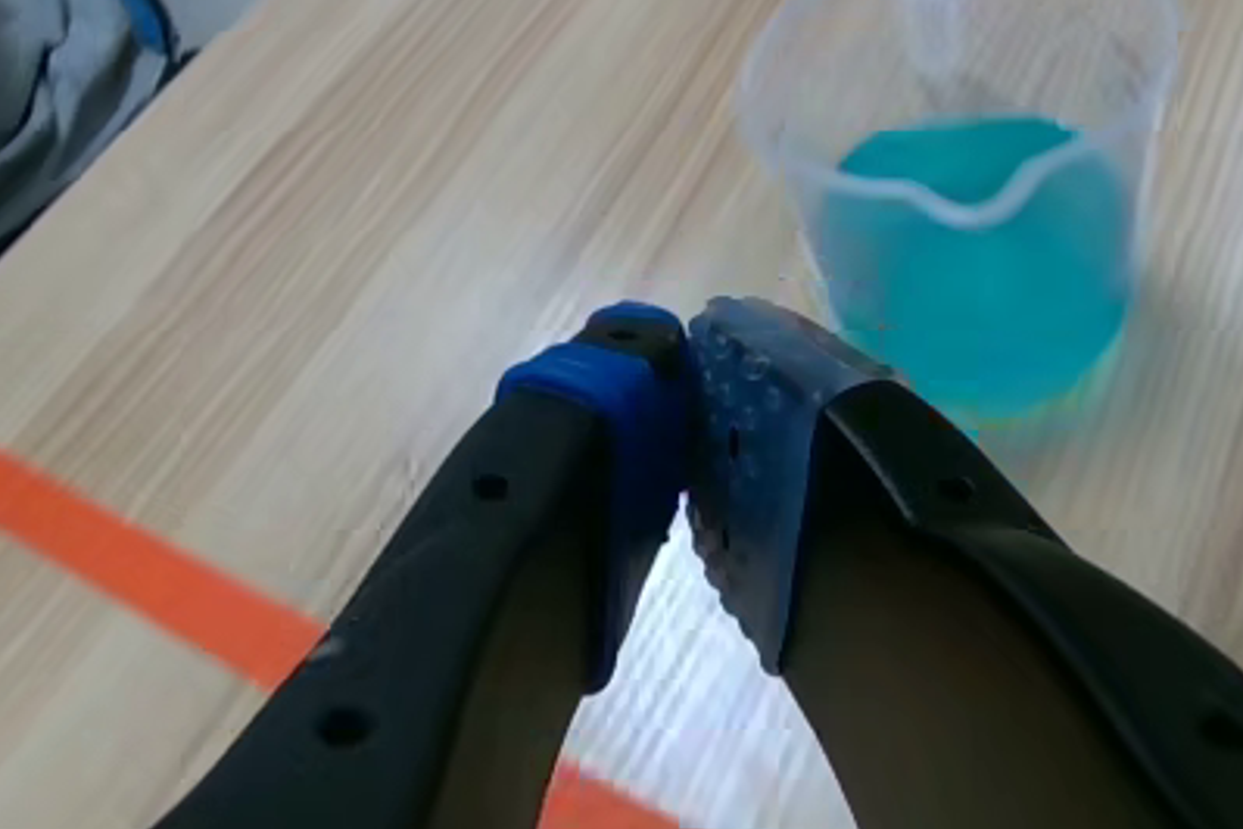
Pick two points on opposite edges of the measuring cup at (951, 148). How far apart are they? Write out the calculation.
Physical span ≈ 9.4 cm
Edge pixels: (747, 71), (1140, 221)
Apparent span = √((1140 − 747)² + (221 − 71)²) = 421 px
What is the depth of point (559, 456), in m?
0.10
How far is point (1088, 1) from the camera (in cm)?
28.1
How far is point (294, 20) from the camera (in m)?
0.50
